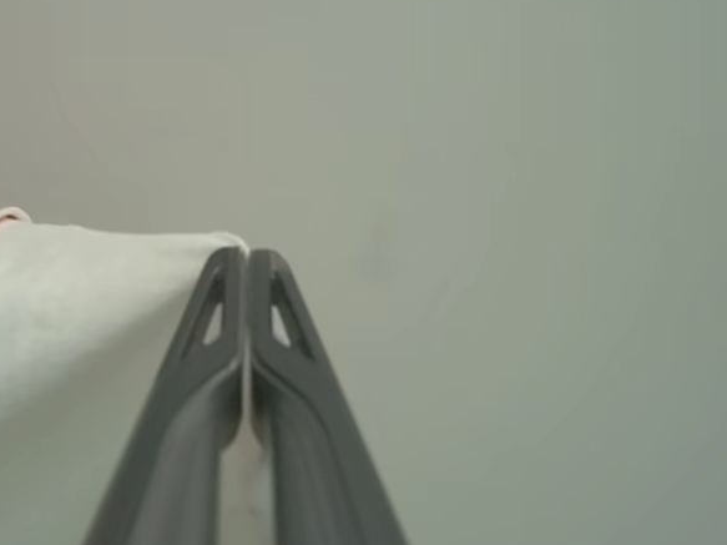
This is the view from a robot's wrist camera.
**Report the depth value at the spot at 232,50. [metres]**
Estimated at 0.305 metres.

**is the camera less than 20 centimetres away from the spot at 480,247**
No

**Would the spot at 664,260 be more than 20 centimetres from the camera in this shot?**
Yes

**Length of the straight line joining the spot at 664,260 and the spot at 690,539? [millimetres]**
approx 182 millimetres

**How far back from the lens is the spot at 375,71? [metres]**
0.315 metres or so.

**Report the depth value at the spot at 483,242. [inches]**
Estimated at 13.9 inches.

